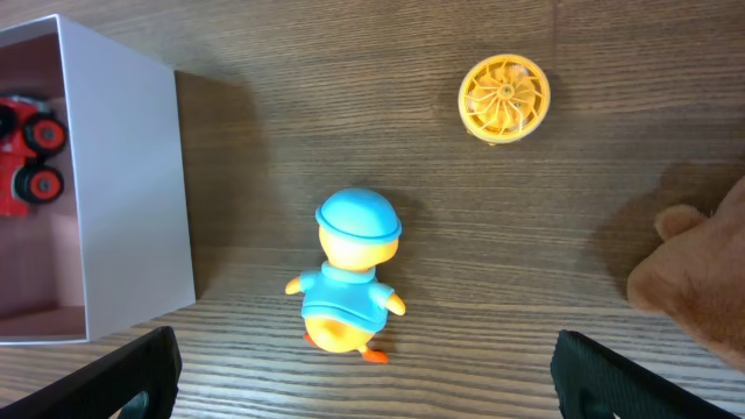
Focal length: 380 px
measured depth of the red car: 29.0 cm
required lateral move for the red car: left
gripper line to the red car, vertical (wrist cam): 0.5 cm up
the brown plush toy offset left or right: 15.2 cm right
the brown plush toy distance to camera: 17.9 cm
